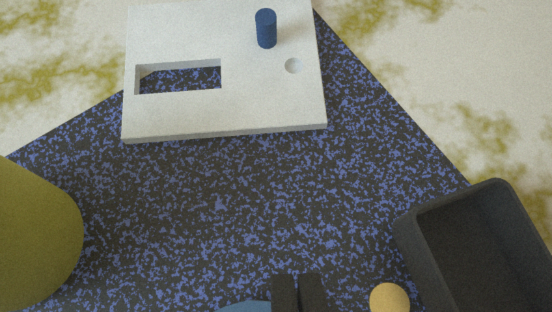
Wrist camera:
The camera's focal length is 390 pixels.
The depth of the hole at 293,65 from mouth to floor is 4 millimeters.
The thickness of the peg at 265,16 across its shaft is 12 millimeters.
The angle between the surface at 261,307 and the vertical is 90°.
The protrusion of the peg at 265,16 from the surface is 21 millimeters.
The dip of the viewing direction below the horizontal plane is 71°.
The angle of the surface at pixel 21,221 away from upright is 1°.
